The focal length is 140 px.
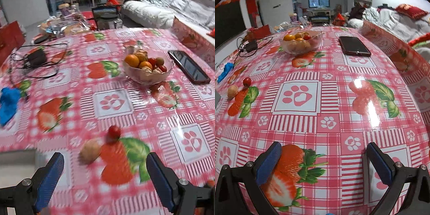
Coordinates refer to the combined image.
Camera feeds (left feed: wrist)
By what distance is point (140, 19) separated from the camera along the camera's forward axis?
1.59 meters

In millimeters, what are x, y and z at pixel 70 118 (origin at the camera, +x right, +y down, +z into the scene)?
(-72, 21, 258)

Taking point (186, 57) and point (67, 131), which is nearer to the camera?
point (67, 131)

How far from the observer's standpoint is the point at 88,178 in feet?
0.60

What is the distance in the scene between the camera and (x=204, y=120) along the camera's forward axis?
23.4 centimetres

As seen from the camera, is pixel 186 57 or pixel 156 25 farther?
pixel 156 25

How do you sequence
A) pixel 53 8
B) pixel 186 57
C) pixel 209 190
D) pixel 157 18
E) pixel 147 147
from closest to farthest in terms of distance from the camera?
pixel 209 190, pixel 147 147, pixel 186 57, pixel 157 18, pixel 53 8

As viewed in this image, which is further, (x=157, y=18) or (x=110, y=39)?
(x=157, y=18)

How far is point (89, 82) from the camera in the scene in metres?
0.32

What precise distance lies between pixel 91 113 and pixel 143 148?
119 millimetres

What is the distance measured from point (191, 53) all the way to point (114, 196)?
502mm

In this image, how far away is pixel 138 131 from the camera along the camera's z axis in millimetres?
232

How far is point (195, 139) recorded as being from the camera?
209 millimetres

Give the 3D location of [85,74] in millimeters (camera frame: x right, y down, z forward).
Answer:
(-55, -87, 343)

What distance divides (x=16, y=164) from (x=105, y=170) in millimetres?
168

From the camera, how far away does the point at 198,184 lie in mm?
157

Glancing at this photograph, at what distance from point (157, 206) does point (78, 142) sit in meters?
0.17

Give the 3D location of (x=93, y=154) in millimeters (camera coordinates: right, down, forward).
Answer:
(-22, 69, 194)

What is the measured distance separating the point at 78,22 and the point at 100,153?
2.861 feet

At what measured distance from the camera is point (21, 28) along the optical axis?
2221mm

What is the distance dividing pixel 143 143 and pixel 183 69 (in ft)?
0.85

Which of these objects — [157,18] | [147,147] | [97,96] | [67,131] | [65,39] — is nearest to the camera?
[147,147]

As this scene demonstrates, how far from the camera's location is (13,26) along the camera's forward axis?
180.4 cm
